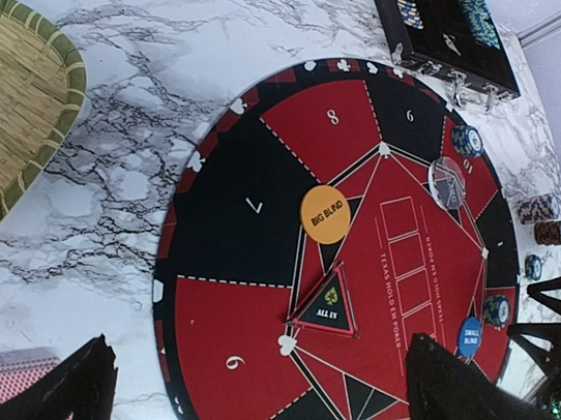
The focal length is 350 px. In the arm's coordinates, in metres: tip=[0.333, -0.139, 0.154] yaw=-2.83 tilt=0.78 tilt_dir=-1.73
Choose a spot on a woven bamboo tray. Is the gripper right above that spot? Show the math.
Woven bamboo tray: at (2, 76)
Spot straight below the gripper: (174, 307)
Gap right in the picture ~ -0.138 m
Gap up in the picture ~ 0.154 m
Picture right, in the arm's axes = (cos(yaw), sin(yaw)) = (cos(-2.83), sin(-2.83)) = (-0.952, -0.307)
Picture up, in the arm's axes = (-sin(yaw), cos(yaw)) = (0.307, -0.952)
Move = gap right * picture right + gap up * picture up = -0.138 * (-0.952, -0.307) + 0.154 * (0.307, -0.952) = (0.179, -0.104) m
Goal = tip + move = (0.333, -0.139) + (0.179, -0.104) = (0.512, -0.243) m
Length of the move = sqrt(0.179**2 + (-0.104)**2) = 0.207 m
Lined up (within 0.02 m)? 0.207 >= 0.02, so no
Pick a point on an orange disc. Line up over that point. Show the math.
Orange disc: at (324, 208)
Spot straight below the gripper: (174, 307)
Gap right in the picture ~ 0.123 m
Gap up in the picture ~ 0.074 m
Picture right, in the arm's axes = (cos(yaw), sin(yaw)) = (cos(-2.83), sin(-2.83)) = (-0.952, -0.307)
Picture up, in the arm's axes = (-sin(yaw), cos(yaw)) = (0.307, -0.952)
Move = gap right * picture right + gap up * picture up = 0.123 * (-0.952, -0.307) + 0.074 * (0.307, -0.952) = (-0.094, -0.108) m
Goal = tip + move = (0.333, -0.139) + (-0.094, -0.108) = (0.239, -0.247) m
Length of the move = sqrt((-0.094)**2 + (-0.108)**2) = 0.143 m
Lined up to begin with (within 0.02 m)? 0.143 >= 0.02, so no
